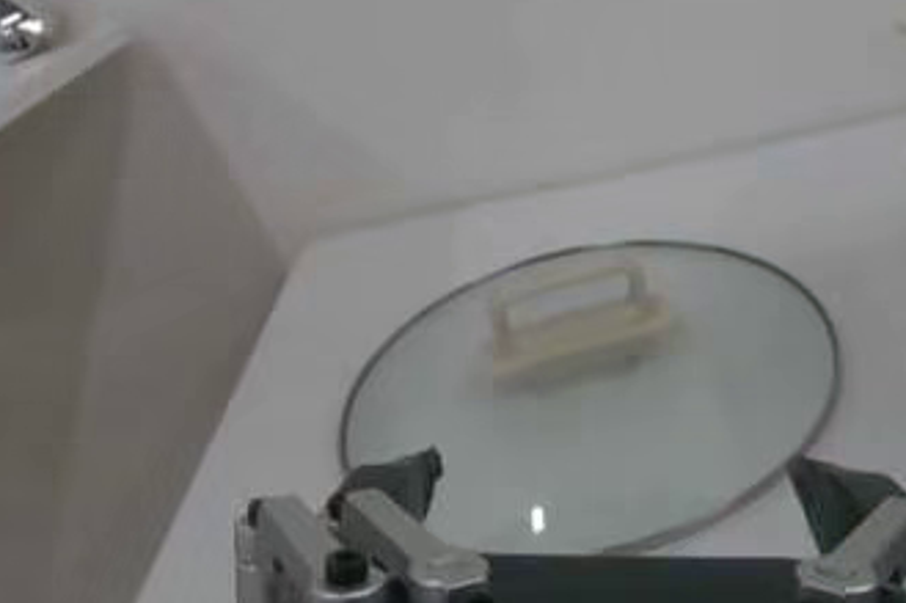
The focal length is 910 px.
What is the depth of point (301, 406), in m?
0.543
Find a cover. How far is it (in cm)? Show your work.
Location: (587, 386)
Edge pixels: (348, 396), (838, 396)
Apparent size = 838 - 348 = 490 px
True size ≈ 27.9 cm
Depth = focal length · true size / apparent size = 910 · 27.9 / 490 = 51.8 cm
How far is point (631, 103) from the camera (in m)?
0.721
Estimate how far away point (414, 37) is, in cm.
68.7
